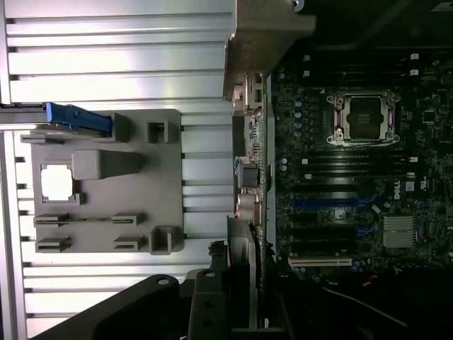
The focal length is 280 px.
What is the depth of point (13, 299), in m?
0.425
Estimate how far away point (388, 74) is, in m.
0.376
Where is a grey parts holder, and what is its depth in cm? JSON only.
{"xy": [139, 170], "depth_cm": 40.5}
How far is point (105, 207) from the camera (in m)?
0.408
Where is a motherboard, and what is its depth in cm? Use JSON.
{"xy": [364, 173], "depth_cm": 38.5}
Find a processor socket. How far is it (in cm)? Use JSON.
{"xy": [364, 113], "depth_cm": 37.9}
